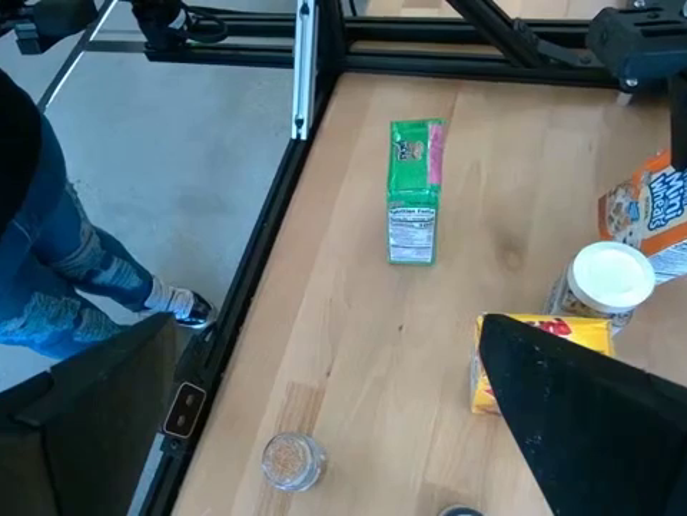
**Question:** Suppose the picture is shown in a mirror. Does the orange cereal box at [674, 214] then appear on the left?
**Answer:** yes

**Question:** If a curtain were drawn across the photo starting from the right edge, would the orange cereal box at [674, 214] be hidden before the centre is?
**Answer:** yes

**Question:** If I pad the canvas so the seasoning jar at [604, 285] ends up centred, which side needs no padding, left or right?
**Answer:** left

